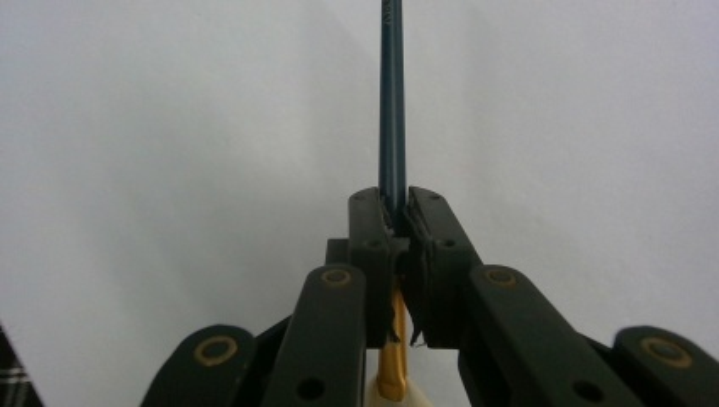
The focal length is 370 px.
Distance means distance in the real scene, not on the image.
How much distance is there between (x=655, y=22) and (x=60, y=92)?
277 mm

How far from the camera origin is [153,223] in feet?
0.54

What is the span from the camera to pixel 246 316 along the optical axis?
15.9 centimetres

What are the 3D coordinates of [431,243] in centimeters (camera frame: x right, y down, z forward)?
(1.6, 0.9, 8.0)

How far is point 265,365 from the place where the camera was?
6.1 cm

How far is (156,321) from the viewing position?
160 mm

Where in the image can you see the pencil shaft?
[390, 102]

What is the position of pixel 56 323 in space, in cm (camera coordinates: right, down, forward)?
(-13.4, 5.3, 16.2)

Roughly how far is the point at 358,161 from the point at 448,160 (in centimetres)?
3.9

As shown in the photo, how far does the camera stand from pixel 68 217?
167 mm

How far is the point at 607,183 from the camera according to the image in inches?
6.17

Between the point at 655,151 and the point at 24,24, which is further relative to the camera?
the point at 24,24

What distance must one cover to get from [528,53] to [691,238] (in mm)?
104

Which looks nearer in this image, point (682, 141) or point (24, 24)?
point (682, 141)

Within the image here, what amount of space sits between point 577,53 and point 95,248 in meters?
0.23

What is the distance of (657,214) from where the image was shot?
154mm

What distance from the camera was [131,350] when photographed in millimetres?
159
